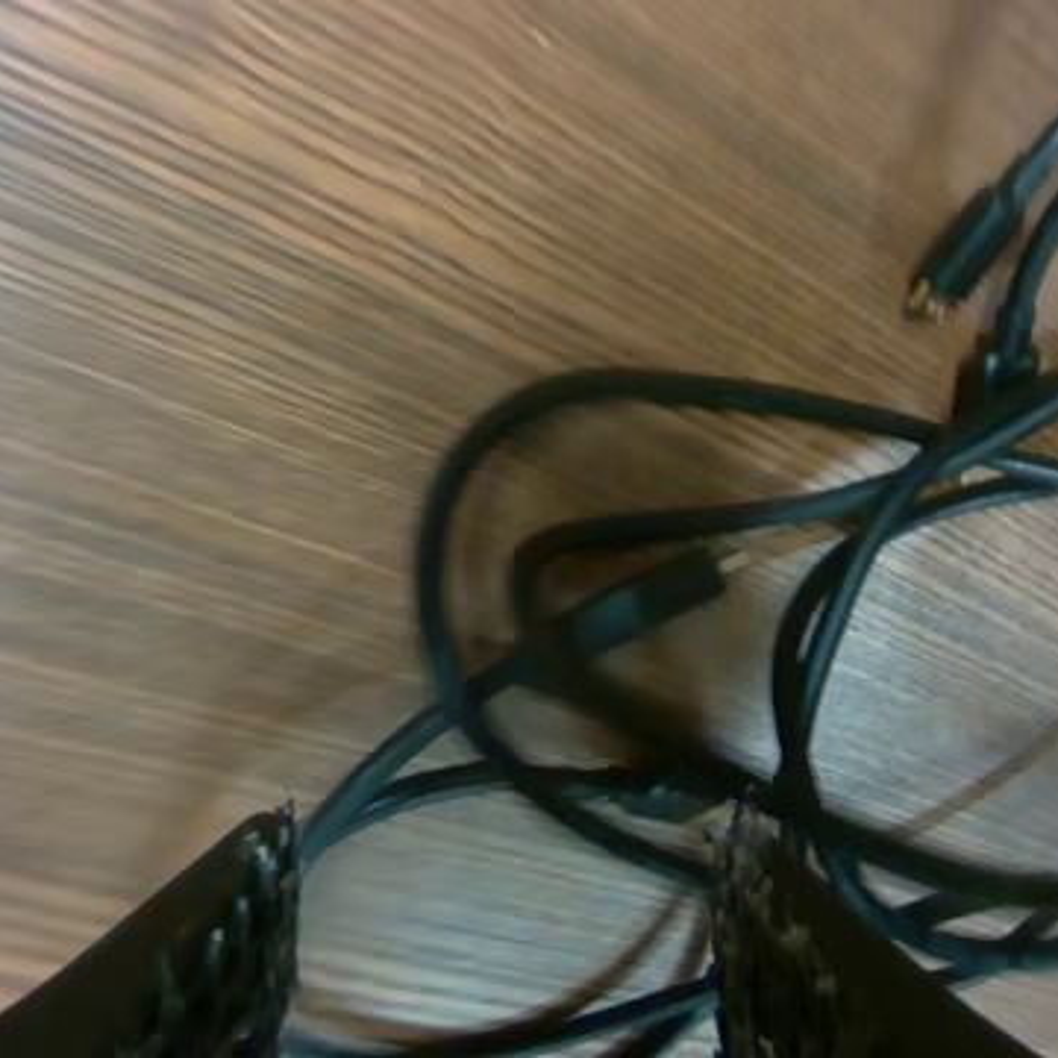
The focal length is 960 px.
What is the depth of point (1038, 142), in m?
0.201
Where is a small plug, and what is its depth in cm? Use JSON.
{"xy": [974, 239], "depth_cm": 19.8}
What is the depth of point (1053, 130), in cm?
20.1
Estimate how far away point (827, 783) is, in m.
0.228
